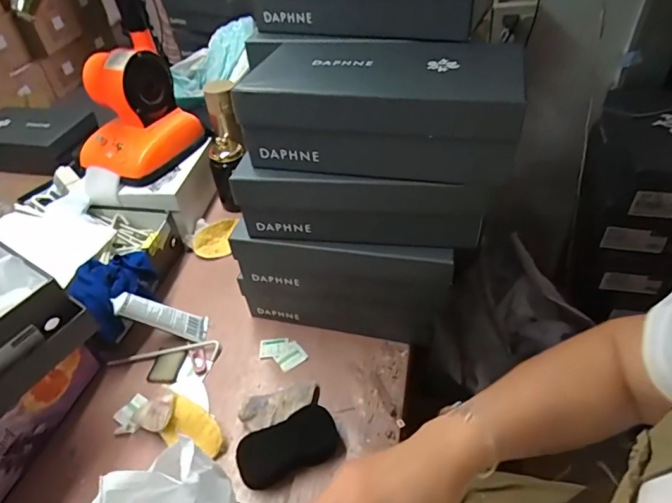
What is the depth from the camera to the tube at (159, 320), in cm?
70.3
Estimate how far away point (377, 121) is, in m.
0.506
